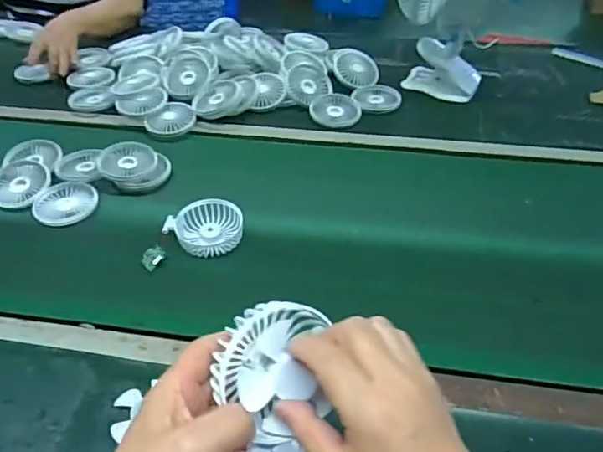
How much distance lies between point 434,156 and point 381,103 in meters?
0.17

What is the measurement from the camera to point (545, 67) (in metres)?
1.16

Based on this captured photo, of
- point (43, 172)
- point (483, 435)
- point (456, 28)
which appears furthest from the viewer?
point (456, 28)

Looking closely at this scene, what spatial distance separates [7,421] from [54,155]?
0.48m

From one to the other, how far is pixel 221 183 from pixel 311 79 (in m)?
0.30

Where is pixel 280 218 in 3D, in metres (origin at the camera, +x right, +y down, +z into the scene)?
(-0.036, -0.014, 0.914)

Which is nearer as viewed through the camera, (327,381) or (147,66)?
(327,381)

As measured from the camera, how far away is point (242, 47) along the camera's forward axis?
1104 millimetres

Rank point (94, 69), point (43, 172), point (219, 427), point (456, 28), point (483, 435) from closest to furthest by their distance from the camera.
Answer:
point (219, 427), point (483, 435), point (43, 172), point (456, 28), point (94, 69)

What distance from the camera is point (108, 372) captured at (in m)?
0.59

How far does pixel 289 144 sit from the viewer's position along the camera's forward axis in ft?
2.94

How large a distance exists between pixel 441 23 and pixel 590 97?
0.33m

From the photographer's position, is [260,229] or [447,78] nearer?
[260,229]

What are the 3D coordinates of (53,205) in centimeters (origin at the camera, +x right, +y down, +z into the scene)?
(-37.7, -3.1, 79.8)

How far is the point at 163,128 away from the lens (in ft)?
3.14

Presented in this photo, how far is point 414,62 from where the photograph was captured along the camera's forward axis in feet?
3.67

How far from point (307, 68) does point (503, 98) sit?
15.55 inches

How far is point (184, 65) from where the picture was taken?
3.441 ft

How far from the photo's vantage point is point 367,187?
922 mm

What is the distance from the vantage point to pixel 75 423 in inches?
21.37

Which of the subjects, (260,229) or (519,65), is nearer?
(260,229)

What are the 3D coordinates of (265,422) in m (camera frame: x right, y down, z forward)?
(-0.023, 0.129, 0.345)

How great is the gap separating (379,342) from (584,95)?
95.0 centimetres
